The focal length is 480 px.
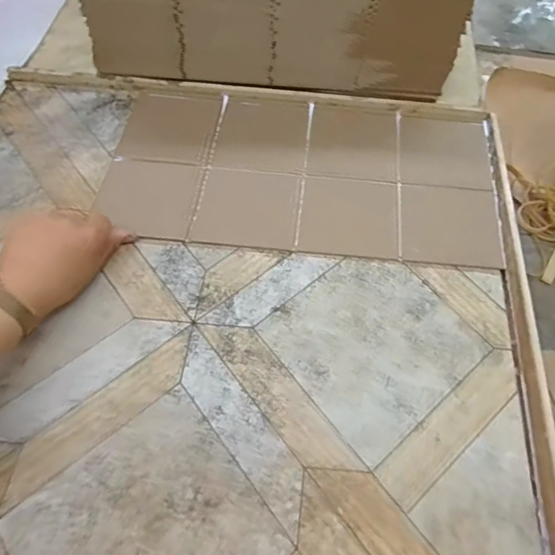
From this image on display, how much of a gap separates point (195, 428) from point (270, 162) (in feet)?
0.978

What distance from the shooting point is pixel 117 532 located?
390 millimetres

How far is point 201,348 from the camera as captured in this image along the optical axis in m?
0.451

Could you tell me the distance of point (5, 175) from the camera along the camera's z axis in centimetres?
55.5

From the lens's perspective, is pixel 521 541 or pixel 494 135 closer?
pixel 521 541

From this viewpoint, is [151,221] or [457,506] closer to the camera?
[457,506]

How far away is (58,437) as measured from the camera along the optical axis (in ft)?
1.384

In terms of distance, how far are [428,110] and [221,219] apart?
0.968ft

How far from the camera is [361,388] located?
0.430 m

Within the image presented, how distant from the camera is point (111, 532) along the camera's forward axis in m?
0.391

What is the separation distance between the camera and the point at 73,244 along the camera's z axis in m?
0.439

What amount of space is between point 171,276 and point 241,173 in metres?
0.147

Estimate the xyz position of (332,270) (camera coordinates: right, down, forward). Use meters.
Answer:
(0.057, -0.009, 0.482)

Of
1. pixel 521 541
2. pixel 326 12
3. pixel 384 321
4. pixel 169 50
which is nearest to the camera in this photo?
pixel 521 541

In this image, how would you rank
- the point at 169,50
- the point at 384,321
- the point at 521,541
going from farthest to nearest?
1. the point at 169,50
2. the point at 384,321
3. the point at 521,541

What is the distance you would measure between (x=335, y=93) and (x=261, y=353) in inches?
13.63

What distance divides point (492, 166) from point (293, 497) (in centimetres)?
40.8

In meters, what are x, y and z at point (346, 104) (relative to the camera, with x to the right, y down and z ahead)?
(0.090, -0.223, 0.584)

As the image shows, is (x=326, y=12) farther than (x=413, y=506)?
Yes

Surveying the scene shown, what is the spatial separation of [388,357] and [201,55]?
0.419 meters

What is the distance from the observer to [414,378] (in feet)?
1.412

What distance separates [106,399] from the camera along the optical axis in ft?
1.428

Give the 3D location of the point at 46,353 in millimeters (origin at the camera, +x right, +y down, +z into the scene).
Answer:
(-204, 65, 457)
